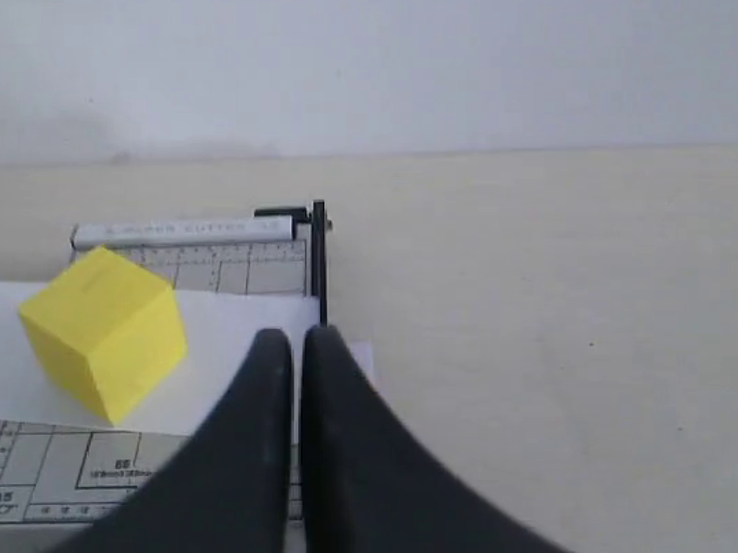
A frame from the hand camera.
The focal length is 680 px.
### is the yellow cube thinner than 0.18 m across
yes

